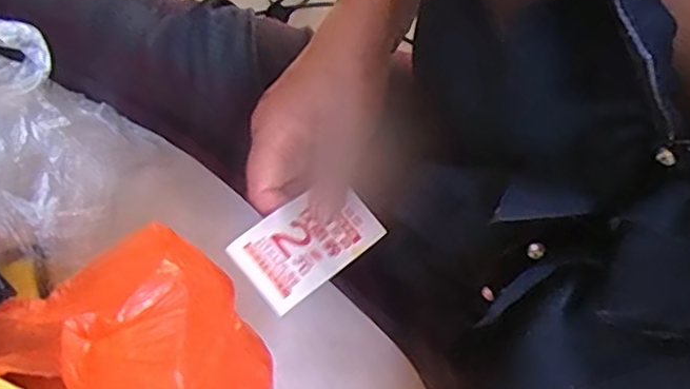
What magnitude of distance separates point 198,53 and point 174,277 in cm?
26.7

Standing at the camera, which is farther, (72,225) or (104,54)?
(104,54)

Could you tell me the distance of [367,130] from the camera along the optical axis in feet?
1.271

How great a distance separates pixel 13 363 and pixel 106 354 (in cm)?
14.7

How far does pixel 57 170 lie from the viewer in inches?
21.11

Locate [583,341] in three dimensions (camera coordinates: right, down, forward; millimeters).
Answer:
(59, 37, 165)

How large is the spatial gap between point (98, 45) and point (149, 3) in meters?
0.058

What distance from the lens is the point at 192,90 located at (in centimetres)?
52.8

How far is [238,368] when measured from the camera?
0.372 m

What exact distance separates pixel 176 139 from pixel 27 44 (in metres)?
0.145

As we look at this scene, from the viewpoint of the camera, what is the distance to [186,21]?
551 mm

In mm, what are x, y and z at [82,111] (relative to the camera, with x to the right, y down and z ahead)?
(-230, -73, 583)

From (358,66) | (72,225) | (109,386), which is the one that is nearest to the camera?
(109,386)

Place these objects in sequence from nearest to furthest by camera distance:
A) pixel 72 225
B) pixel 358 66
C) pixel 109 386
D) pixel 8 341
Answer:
pixel 109 386 → pixel 358 66 → pixel 8 341 → pixel 72 225

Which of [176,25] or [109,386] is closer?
[109,386]

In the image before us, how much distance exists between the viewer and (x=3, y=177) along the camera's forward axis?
0.528m

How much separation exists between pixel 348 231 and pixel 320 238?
0.062 feet

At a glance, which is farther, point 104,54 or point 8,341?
point 104,54

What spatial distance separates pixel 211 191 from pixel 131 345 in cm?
28.5

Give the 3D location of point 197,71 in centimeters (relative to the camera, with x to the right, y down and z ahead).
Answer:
(-11.8, -9.9, 53.1)

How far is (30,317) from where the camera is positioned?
16.96 inches

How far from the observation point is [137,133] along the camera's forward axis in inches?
24.50

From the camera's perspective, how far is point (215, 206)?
1.878 ft
